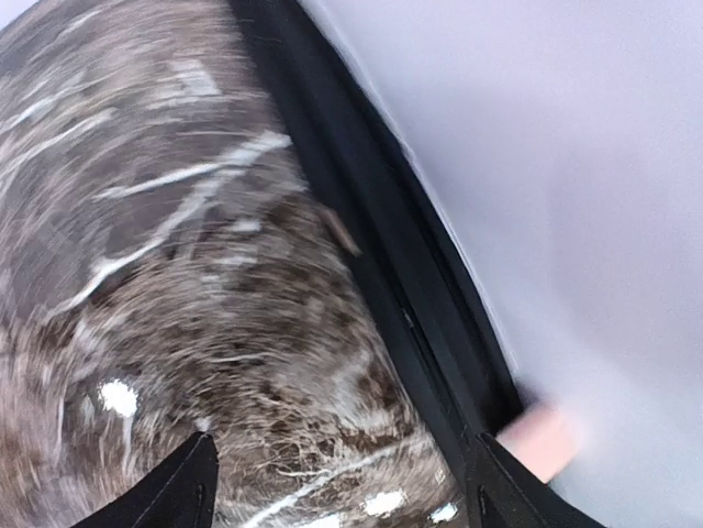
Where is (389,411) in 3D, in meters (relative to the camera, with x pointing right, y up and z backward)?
(0.024, -0.073, -0.177)

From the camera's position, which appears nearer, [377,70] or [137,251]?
[137,251]

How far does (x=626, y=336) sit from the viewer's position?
0.115 meters

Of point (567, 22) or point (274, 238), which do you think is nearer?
point (567, 22)

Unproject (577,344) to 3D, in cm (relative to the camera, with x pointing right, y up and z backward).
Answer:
(11.0, -3.7, -14.9)

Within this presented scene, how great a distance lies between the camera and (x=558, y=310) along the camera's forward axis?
155mm

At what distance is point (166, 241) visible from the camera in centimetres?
18.9

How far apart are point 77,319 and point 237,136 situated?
0.142 meters

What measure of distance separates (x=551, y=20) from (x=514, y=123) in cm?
4.9

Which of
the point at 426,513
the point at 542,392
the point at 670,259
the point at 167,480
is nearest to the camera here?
the point at 167,480

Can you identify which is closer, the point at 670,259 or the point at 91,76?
the point at 670,259

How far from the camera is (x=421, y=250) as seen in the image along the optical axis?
0.208m

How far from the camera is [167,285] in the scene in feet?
0.607

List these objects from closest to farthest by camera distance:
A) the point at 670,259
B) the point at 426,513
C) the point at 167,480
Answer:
the point at 167,480, the point at 670,259, the point at 426,513

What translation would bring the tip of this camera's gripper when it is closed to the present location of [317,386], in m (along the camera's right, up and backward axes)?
(-0.012, -0.008, -0.085)

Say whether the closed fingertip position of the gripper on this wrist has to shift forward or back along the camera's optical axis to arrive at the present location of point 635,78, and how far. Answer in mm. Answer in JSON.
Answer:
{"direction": "back", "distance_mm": 19}

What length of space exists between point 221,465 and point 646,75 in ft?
0.777

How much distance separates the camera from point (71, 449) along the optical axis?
16.9 centimetres

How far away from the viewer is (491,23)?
0.369 ft

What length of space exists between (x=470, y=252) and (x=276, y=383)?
0.433ft

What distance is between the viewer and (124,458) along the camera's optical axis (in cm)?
17.0

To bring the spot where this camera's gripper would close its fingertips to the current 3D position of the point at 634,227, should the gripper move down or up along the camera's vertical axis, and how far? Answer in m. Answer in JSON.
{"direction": "up", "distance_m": 0.064}

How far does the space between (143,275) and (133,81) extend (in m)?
0.133

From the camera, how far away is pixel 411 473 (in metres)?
0.172

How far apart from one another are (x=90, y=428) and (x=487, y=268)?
0.818 ft

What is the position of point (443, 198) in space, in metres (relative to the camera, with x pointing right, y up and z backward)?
(0.060, 0.039, -0.215)

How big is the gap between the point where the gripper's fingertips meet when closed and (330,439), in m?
0.088
